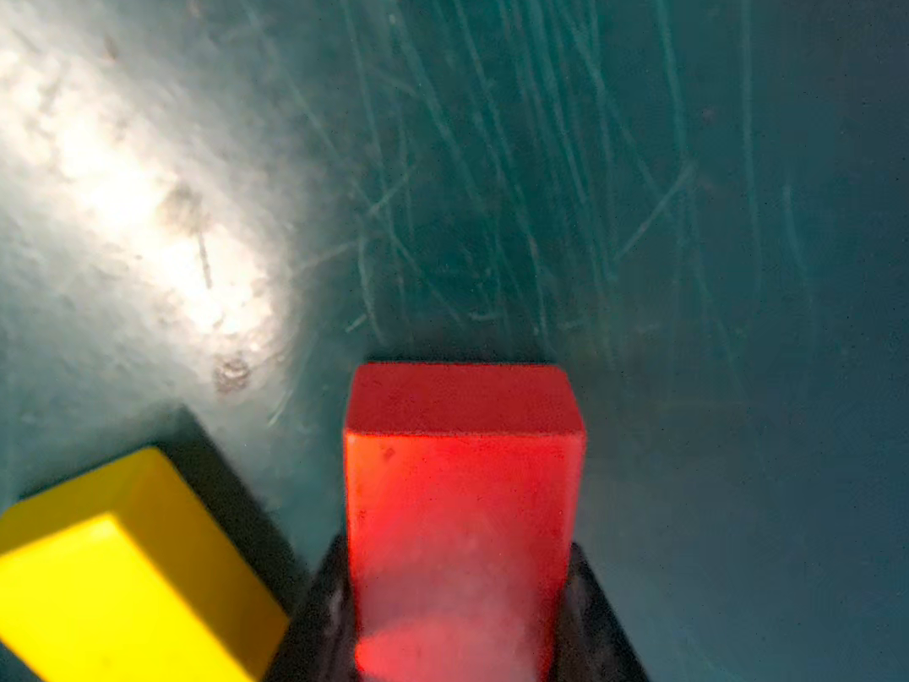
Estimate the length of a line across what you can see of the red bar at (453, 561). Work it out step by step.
Physical span ~ 2.8 cm
Edges: (351, 561), (567, 561)
Span in the image = 567 - 351 = 216 px
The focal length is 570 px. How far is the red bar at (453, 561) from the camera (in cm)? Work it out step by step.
Depth = focal length * physical span / span in the image = 570 * 2.8 / 216 = 7.4 cm
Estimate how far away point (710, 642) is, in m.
0.108
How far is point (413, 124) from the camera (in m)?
0.072
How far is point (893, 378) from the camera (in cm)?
8.7
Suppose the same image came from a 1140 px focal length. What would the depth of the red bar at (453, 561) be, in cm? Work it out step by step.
Depth = focal length * physical span / span in the image = 1140 * 2.8 / 216 = 14.8 cm
